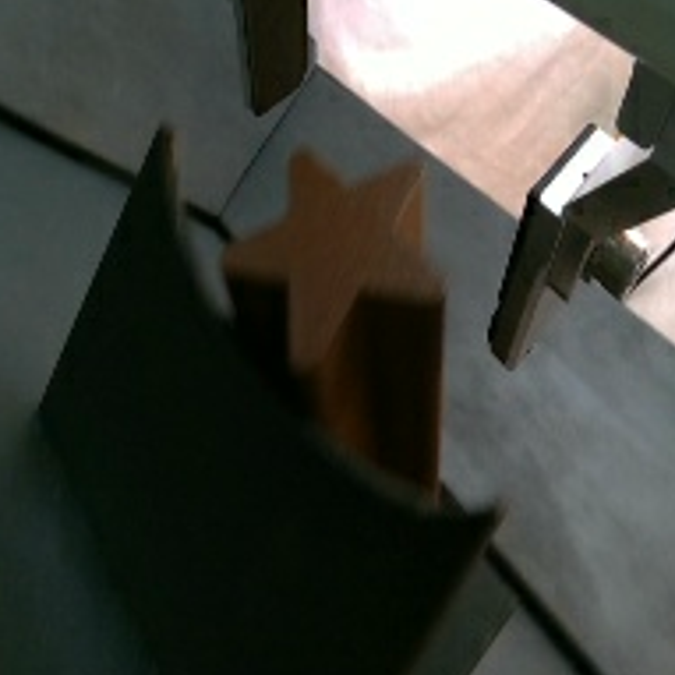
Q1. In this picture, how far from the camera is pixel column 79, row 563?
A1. 0.139 metres.

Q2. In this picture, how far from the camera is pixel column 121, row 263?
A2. 0.156 metres.

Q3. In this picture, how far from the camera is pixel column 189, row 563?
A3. 0.130 metres.

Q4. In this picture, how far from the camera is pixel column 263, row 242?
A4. 0.137 metres.

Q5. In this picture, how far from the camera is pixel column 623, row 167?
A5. 0.096 metres.

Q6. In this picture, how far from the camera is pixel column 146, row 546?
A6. 0.138 metres.

